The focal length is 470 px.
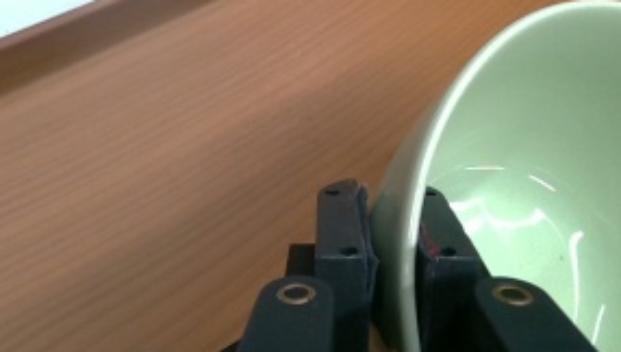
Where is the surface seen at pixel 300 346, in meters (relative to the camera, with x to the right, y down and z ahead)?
(-0.001, 0.022, 0.060)

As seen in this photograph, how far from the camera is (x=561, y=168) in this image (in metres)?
0.161

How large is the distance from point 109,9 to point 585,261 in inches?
6.84

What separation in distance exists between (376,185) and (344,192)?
5.2cm

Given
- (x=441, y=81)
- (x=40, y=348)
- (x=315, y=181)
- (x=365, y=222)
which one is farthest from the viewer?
(x=441, y=81)

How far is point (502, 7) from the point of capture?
19.2cm

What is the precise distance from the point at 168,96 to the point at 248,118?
0.024 metres

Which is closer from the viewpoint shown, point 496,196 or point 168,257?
point 168,257

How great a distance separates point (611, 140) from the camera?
0.148 meters

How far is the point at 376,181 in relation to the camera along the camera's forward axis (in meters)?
0.153

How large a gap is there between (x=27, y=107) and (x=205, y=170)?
0.160 feet

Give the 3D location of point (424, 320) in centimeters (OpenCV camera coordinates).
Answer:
(1.9, 2.4, 7.8)

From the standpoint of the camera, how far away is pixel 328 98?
0.157m

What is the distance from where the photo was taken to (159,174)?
5.28 inches

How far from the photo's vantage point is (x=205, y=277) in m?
0.130

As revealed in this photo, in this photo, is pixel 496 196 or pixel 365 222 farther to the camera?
pixel 496 196

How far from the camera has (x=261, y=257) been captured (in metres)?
0.136

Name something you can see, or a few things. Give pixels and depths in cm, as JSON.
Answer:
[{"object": "bowl", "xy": [606, 207], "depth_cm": 15.9}]
